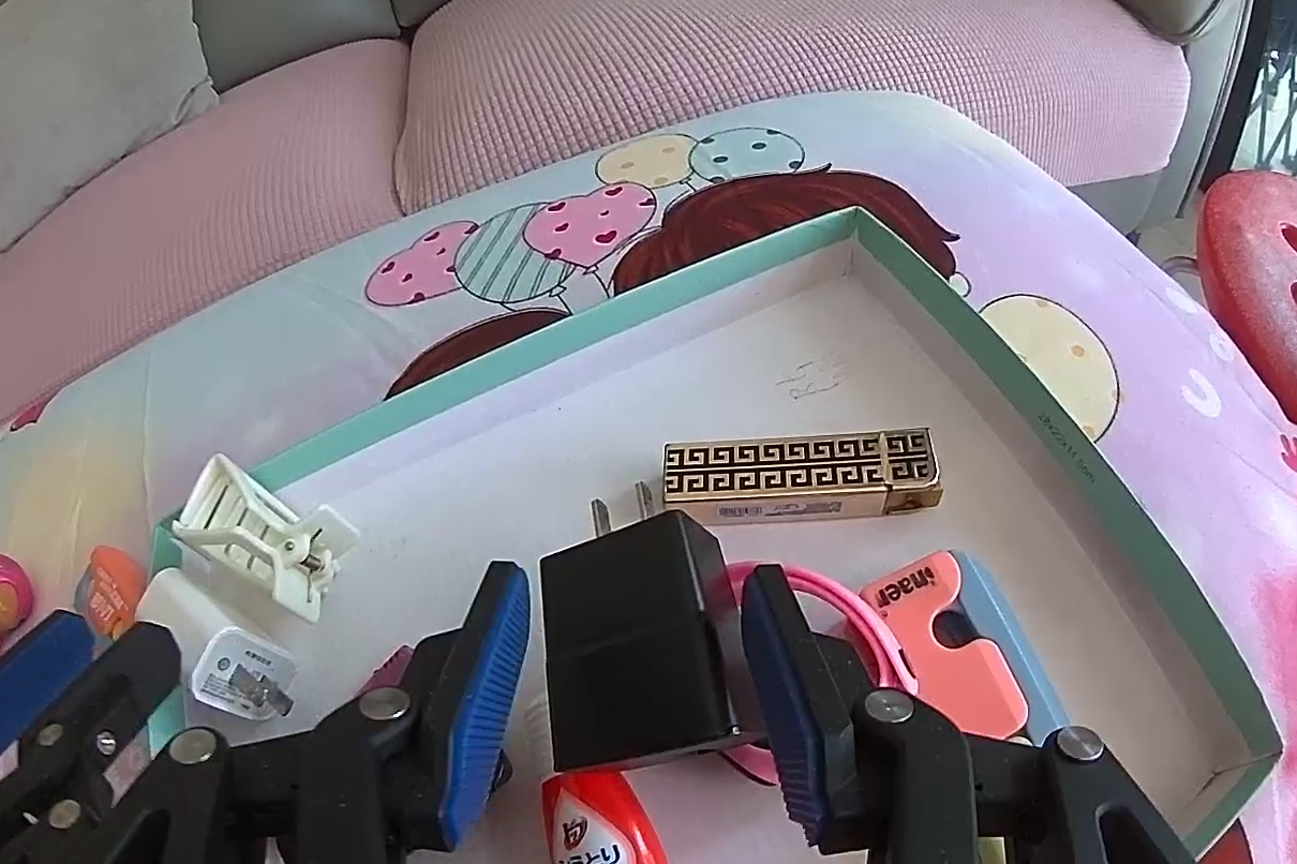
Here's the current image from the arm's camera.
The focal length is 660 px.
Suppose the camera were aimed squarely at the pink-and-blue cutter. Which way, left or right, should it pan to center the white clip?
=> left
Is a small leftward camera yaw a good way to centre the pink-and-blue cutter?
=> no
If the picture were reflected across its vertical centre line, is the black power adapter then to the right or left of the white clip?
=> left
